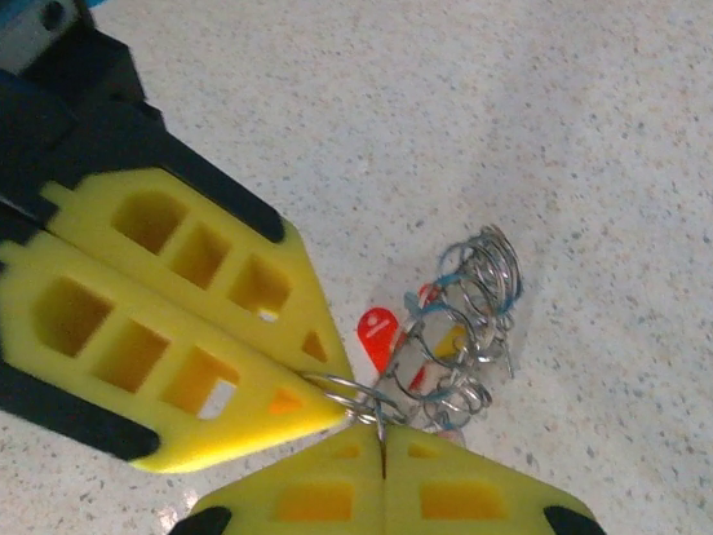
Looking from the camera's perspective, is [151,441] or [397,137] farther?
[397,137]

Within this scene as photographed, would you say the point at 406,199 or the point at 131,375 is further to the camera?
the point at 406,199

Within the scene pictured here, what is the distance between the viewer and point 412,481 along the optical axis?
70mm

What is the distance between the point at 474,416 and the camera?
23.5 cm

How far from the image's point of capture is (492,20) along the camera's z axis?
352 mm

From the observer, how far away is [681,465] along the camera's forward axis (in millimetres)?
208

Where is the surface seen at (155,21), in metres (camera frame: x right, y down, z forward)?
(-0.175, -0.215, 0.444)

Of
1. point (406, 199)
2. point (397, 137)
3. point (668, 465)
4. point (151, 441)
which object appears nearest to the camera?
point (151, 441)

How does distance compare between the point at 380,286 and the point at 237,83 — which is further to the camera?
the point at 237,83

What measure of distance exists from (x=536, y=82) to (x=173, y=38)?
0.982ft

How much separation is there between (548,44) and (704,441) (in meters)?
0.26

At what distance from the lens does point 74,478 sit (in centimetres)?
26.8

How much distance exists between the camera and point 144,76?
411 mm

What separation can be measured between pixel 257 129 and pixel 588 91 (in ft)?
0.72

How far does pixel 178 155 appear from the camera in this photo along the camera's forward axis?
0.09 metres

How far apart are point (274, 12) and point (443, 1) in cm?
13.8

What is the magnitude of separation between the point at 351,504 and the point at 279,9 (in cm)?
42.6

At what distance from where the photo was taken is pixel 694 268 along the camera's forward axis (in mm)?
243

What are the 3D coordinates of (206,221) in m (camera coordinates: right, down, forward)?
(-0.027, -0.008, 0.093)

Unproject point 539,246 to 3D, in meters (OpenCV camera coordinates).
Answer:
(0.098, -0.011, 0.267)

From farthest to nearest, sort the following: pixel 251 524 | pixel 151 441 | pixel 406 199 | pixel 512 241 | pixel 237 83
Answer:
pixel 237 83, pixel 406 199, pixel 512 241, pixel 151 441, pixel 251 524

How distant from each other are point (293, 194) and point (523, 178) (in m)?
0.14

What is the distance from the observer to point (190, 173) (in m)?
0.09
